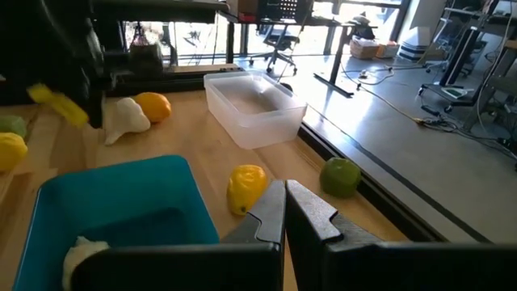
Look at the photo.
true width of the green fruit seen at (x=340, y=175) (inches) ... 1.9
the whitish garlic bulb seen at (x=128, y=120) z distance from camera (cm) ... 40.4
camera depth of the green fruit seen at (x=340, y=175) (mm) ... 334
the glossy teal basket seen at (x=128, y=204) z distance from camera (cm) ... 27.4
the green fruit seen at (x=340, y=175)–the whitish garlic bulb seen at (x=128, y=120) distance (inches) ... 12.8
